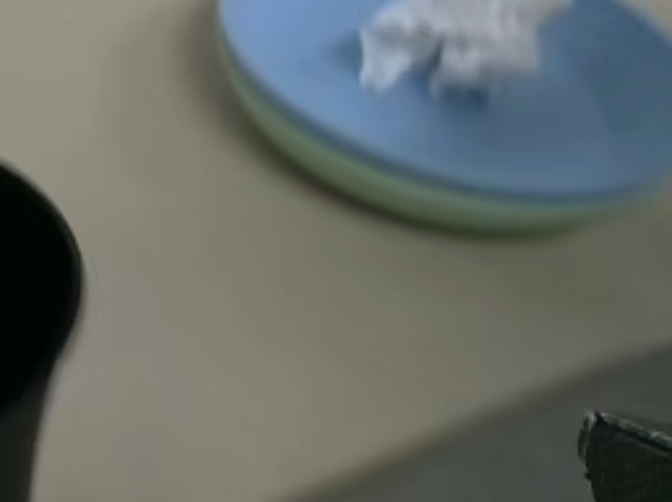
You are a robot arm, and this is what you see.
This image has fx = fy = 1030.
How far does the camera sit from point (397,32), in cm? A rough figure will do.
Close to 40 centimetres.

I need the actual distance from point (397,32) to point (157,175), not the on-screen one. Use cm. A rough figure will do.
Around 11 centimetres, point to point.

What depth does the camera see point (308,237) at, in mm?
It's about 343 millimetres away.

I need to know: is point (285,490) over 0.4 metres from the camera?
Nope.

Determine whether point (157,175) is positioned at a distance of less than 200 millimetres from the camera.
Nope.

